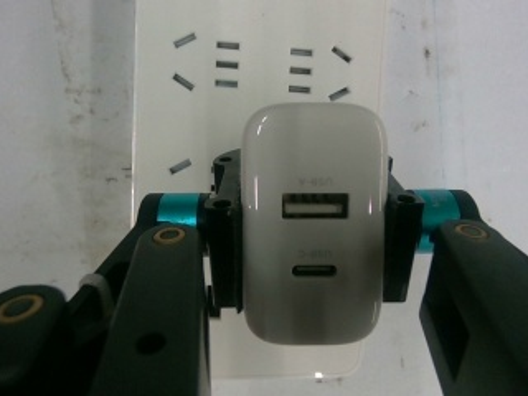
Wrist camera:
### I'd like the distance from the camera to the white USB charger at (311, 223). (Unit: cm)
roughly 8.0 centimeters

### What's the minimum gripper opening that fits around the white USB charger at (311, 223) in cm?
roughly 3.2 centimeters

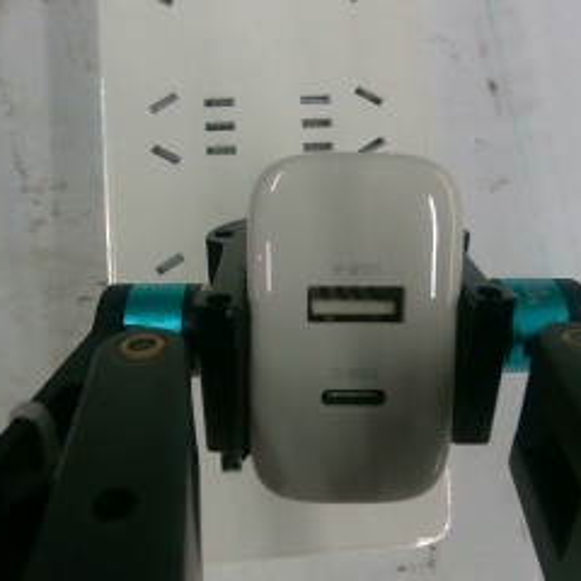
### I'd like the distance from the camera to the white USB charger at (349, 328). (Unit: cm)
roughly 8.5 centimeters

